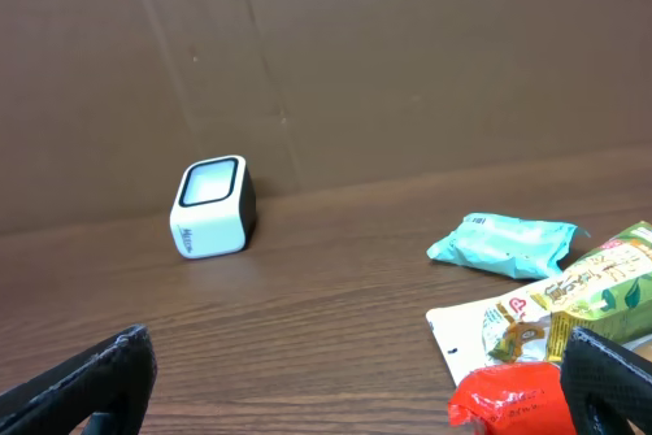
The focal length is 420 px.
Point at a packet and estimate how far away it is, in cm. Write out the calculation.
Position in the image: (513, 247)
Edge pixels: (442, 238), (565, 253)
Size in the image = √((565 − 442)² + (253 − 238)²) = 124 px
Physical size ≈ 11.3 cm
Distance = focal length × physical size ÷ size in the image = 420 × 11.3 ÷ 124 = 38.3 cm
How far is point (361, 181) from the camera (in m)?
0.641
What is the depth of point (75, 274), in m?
0.558
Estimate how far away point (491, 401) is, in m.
0.209
